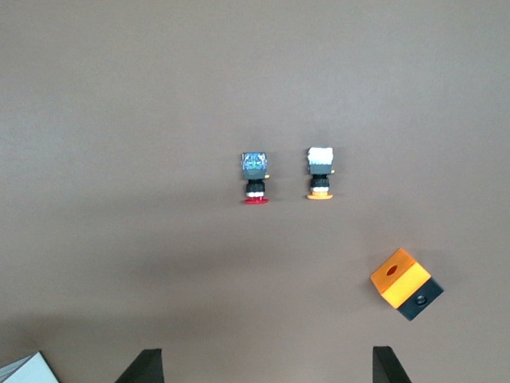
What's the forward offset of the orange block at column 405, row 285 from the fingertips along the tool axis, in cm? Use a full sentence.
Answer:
For the fingertips to be even with the orange block at column 405, row 285, the arm must advance 35.2 centimeters.
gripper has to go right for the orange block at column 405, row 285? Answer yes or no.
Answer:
yes
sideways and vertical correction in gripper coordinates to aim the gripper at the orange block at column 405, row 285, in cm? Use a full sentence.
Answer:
To center the orange block at column 405, row 285 on the tool axis, the gripper moves 18.1 centimeters to the right and 7.2 centimeters down.
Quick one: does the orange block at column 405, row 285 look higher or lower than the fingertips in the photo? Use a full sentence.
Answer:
The orange block at column 405, row 285 is higher in the photo.
